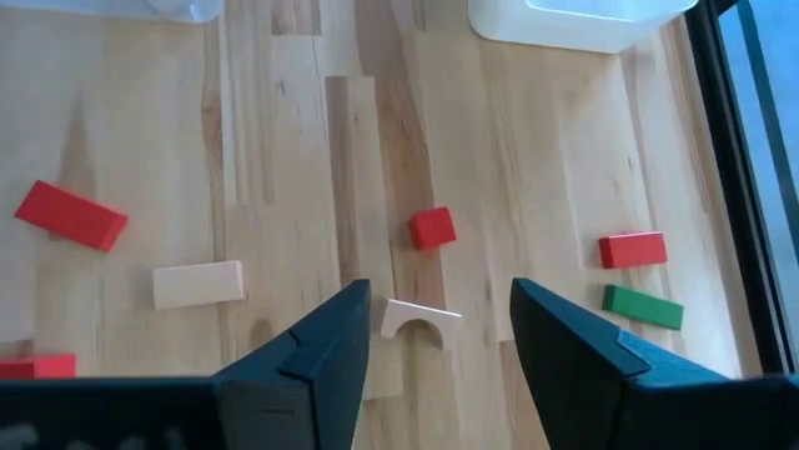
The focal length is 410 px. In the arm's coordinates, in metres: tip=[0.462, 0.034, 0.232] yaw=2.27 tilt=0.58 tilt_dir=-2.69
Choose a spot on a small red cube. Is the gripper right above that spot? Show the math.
Small red cube: pixel (431, 225)
Where the gripper would land: (374, 303)
Error right in the image ≈ 0.042 m
Error up in the image ≈ 0.063 m
Image right, in the arm's axes = (cos(yaw), sin(yaw)) = (cos(2.27), sin(2.27)) = (-0.644, 0.765)
Image up, in the arm's axes = (-sin(yaw), cos(yaw)) = (-0.765, -0.644)
Move = error right * image right + error up * image up = 0.042 * (-0.644, 0.765) + 0.063 * (-0.765, -0.644) = (-0.075, -0.008) m
Target = tip + move = (0.462, 0.034) + (-0.075, -0.008) = (0.387, 0.026) m
Length of the move = sqrt((-0.075)^2 + (-0.008)^2) = 0.075 m
Lined up (within 0.02 m)? 0.075 >= 0.02, so no
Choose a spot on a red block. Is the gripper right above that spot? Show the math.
Red block: pixel (59, 211)
Where the gripper would land: (374, 303)
Error right in the image ≈ -0.232 m
Error up in the image ≈ 0.062 m
Image right, in the arm's axes = (cos(yaw), sin(yaw)) = (cos(2.27), sin(2.27)) = (-0.644, 0.765)
Image up, in the arm's axes = (-sin(yaw), cos(yaw)) = (-0.765, -0.644)
Move = error right * image right + error up * image up = -0.232 * (-0.644, 0.765) + 0.062 * (-0.765, -0.644) = (0.102, -0.217) m
Target = tip + move = (0.462, 0.034) + (0.102, -0.217) = (0.564, -0.183) m
Length of the move = sqrt(0.102^2 + (-0.217)^2) = 0.240 m
Lined up (within 0.02 m)? 0.240 >= 0.02, so no
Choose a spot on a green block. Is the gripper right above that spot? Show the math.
Green block: pixel (631, 304)
Where the gripper would land: (374, 303)
Error right in the image ≈ 0.237 m
Error up in the image ≈ 0.002 m
Image right, in the arm's axes = (cos(yaw), sin(yaw)) = (cos(2.27), sin(2.27)) = (-0.644, 0.765)
Image up, in the arm's axes = (-sin(yaw), cos(yaw)) = (-0.765, -0.644)
Move = error right * image right + error up * image up = 0.237 * (-0.644, 0.765) + 0.002 * (-0.765, -0.644) = (-0.154, 0.180) m
Target = tip + move = (0.462, 0.034) + (-0.154, 0.180) = (0.308, 0.214) m
Length of the move = sqrt((-0.154)^2 + 0.180^2) = 0.237 m
Lined up (within 0.02 m)? 0.237 >= 0.02, so no
